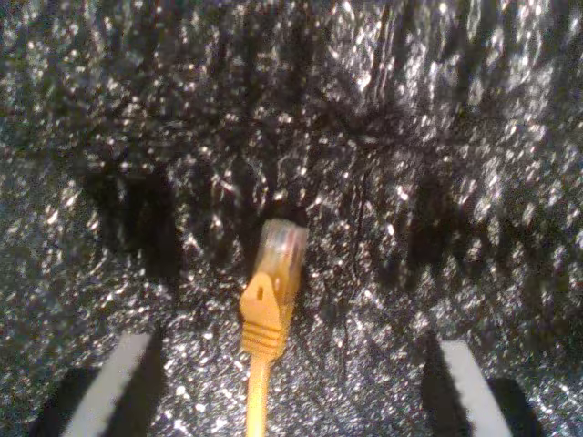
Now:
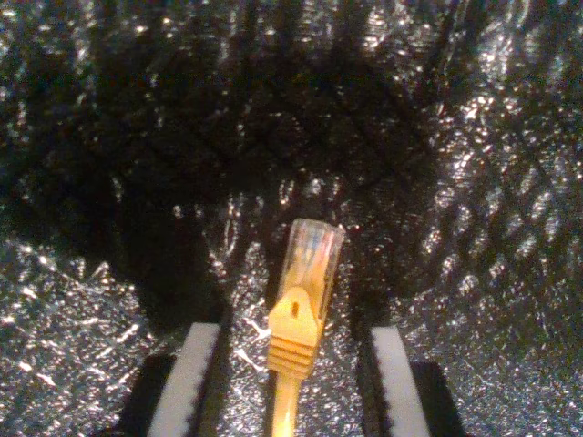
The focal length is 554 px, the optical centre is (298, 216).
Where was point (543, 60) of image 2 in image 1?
[463, 85]
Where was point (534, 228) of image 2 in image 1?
[479, 234]
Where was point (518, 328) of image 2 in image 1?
[479, 331]
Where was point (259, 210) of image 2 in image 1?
[235, 210]
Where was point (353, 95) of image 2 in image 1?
[306, 113]
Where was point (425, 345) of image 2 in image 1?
[392, 344]
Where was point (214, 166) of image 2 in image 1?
[197, 170]
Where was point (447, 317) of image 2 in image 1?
[409, 316]
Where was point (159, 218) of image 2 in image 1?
[154, 214]
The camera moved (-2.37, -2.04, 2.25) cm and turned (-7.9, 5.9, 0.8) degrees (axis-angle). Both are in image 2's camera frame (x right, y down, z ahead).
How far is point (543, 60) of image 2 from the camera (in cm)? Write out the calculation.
Match in image 1: (463, 85)
Lens distortion: small
With the camera's turn undone = (463, 85) rotated by (7.9, -5.9, -0.8) degrees = (406, 4)
Disparity in x = 406 − 543 = -137 px
Pixels from centre = 406 − 298 = 108 px
Depth = (focal length × move right − pixels from centre × move ahead) ÷ disparity = (554 × (-2.37) − 108 × 2.25) ÷ (-137) = (-1312.98 − 243) ÷ (-137) = -1555.98 ÷ (-137) = 11.4 cm
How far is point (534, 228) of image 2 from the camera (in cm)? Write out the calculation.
Match in image 1: (479, 234)
Lens distortion: small
With the camera's turn undone = (479, 234) rotated by (7.9, -5.9, -0.8) degrees = (418, 156)
Disparity in x = 418 − 534 = -116 px
Pixels from centre = 418 − 298 = 120 px
Depth = (focal length × move right − pixels from centre × move ahead) ÷ disparity = (554 × (-2.37) − 120 × 2.25) ÷ (-116) = (-1312.98 − 270) ÷ (-116) = -1582.98 ÷ (-116) = 13.6 cm
